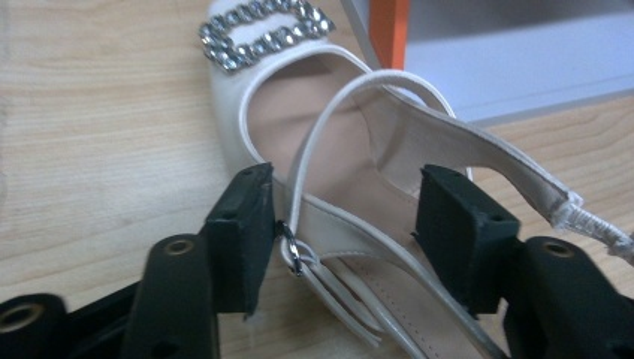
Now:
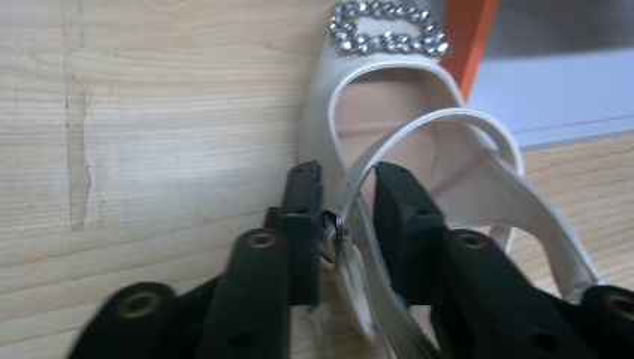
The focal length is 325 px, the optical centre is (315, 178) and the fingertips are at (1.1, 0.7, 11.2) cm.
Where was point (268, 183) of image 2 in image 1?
[193, 180]
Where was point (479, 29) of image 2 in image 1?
[397, 5]
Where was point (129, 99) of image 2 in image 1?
[50, 108]
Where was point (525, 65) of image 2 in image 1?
[466, 43]
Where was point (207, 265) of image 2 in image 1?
[127, 267]
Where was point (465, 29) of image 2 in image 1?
[384, 8]
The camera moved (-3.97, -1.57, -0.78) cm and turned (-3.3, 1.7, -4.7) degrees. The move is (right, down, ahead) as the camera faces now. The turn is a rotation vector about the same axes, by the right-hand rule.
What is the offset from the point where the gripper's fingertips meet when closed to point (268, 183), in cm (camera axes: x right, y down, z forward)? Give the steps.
Match in image 1: (193, 180)
Lens distortion: small
With the camera's turn undone = (193, 180) rotated by (3.3, -1.7, 4.7) degrees = (183, 151)
Disparity in x = 183 - 268 = -85 px
Pixels from centre = 183 - 315 = -132 px
Depth = (focal length * move right - pixels from centre * move ahead) / disparity = (325 * (-3.97) - (-132) * (-0.78)) / (-85) = (-1290.25 - 102.96) / (-85) = -1393.21 / (-85) = 16.4 cm
Right of the camera = (x - centre x) * depth / focal length = (268 - 315) * 16.4 / 325 = -2.4 cm
Down from the camera = (y - centre y) * depth / focal length = (183 - 178) * 16.4 / 325 = 0.3 cm
From the fingertips = (right, down, depth) - fingertips = (-2.4, 0.3, 16.4) - (1.1, 0.7, 11.2) = (-3.5, -0.4, 5.2) cm
Between the fingers? no
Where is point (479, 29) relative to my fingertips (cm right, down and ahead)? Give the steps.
Match in image 1: (397, 5)
Lens distortion: small
With the camera's turn undone = (397, 5) rotated by (3.3, -1.7, 4.7) degrees = (404, -11)
Disparity in x = 404 - 479 = -75 px
Pixels from centre = 404 - 315 = 89 px
Depth = (focal length * move right - pixels from centre * move ahead) / disparity = (325 * (-3.97) - 89 * (-0.78)) / (-75) = (-1290.25 - (-69.42)) / (-75) = -1220.83 / (-75) = 16.3 cm
Right of the camera = (x - centre x) * depth / focal length = (479 - 315) * 16.3 / 325 = 8.2 cm
Down from the camera = (y - centre y) * depth / focal length = (29 - 178) * 16.3 / 325 = -7.5 cm
From the fingertips = (right, down, depth) - fingertips = (8.2, -7.5, 16.3) - (1.1, 0.7, 11.2) = (7.1, -8.2, 5.1) cm
Between the fingers? no
